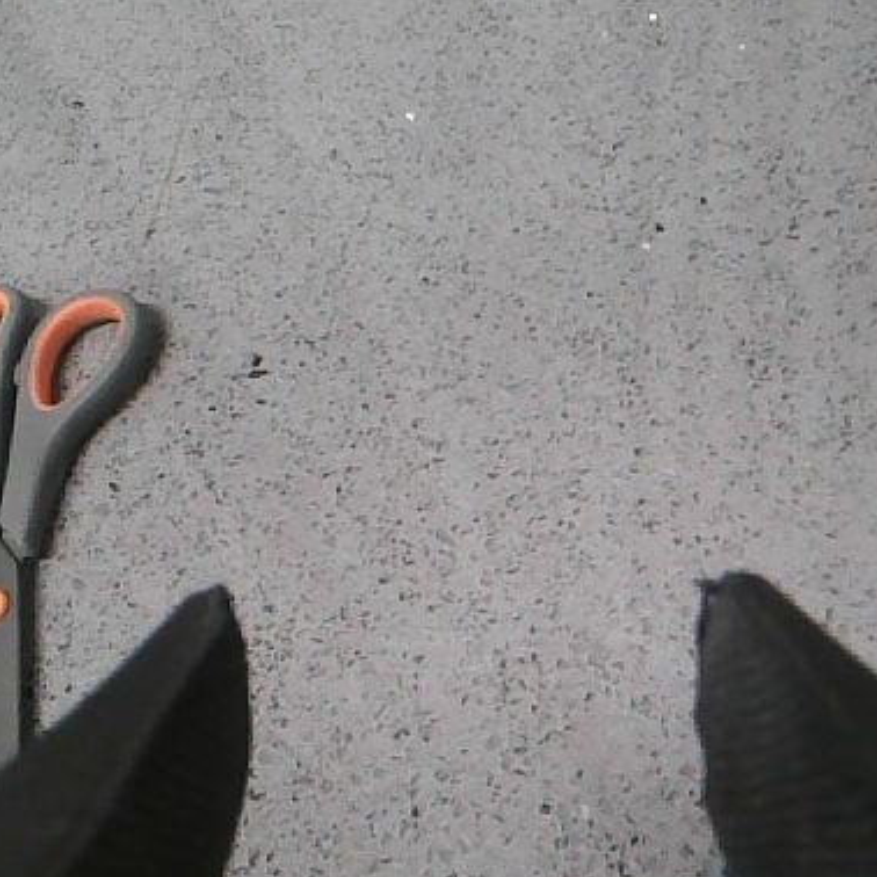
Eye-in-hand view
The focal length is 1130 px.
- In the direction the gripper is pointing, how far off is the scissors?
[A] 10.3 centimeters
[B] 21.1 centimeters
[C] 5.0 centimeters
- [B]
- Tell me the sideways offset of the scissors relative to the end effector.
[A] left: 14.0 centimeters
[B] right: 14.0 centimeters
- [A]
